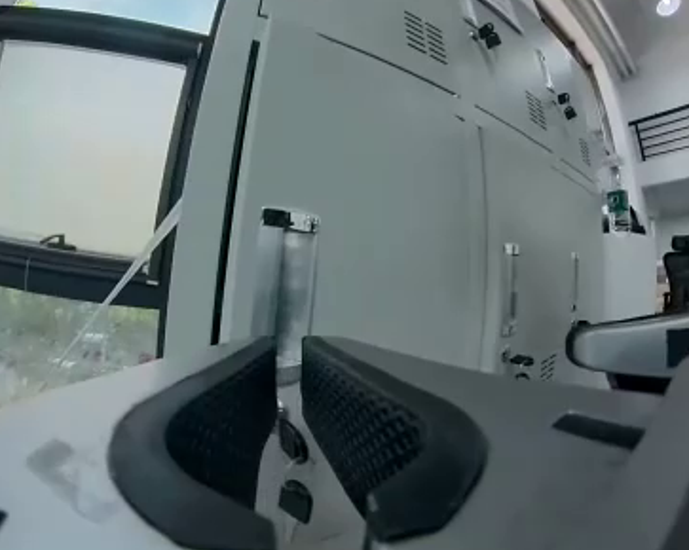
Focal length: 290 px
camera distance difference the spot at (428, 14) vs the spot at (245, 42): 11 centimetres
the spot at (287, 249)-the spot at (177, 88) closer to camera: The spot at (287, 249)
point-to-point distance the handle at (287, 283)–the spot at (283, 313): 2 centimetres
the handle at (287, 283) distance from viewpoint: 17 centimetres
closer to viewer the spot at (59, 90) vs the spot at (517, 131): The spot at (517, 131)
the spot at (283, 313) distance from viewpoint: 17 centimetres
